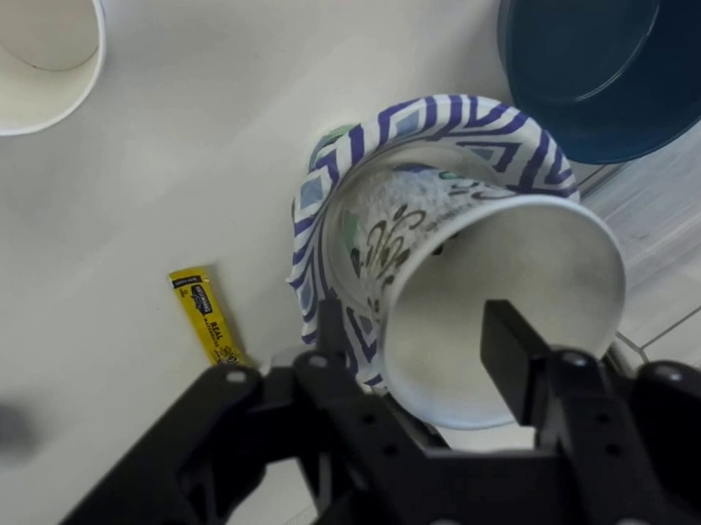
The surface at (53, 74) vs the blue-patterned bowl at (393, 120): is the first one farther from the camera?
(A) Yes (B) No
(A) Yes
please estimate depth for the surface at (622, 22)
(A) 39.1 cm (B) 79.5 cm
(A) 39.1 cm
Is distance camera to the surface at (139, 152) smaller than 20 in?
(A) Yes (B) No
(A) Yes
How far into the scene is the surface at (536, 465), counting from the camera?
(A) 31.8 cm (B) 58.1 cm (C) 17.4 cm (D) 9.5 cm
(D) 9.5 cm
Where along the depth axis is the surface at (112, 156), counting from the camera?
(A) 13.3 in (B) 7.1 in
(A) 13.3 in
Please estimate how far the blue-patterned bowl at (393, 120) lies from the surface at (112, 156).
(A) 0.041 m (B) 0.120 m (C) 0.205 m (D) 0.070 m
(C) 0.205 m
